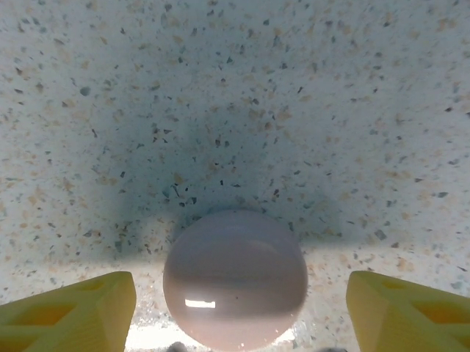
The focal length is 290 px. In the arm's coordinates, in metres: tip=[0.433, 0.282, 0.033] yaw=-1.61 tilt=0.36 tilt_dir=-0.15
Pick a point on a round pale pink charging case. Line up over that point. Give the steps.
Round pale pink charging case: pixel (235, 274)
Going straight down, the gripper lands at: (240, 285)
Error right in the image ≈ -0.001 m
Error up in the image ≈ 0.005 m
Image right, in the arm's axes = (cos(yaw), sin(yaw)) = (cos(-1.61), sin(-1.61)) = (-0.039, -0.999)
Image up, in the arm's axes = (-sin(yaw), cos(yaw)) = (0.999, -0.039)
Move = error right · image right + error up · image up = -0.001 · (-0.039, -0.999) + 0.005 · (0.999, -0.039) = (0.005, 0.001) m
Target = tip + move = (0.433, 0.282) + (0.005, 0.001) = (0.438, 0.283) m
Length of the move = √(0.005² + 0.001²) = 0.005 m
Already lined up (within 0.02 m)? 0.005 < 0.02, so yes
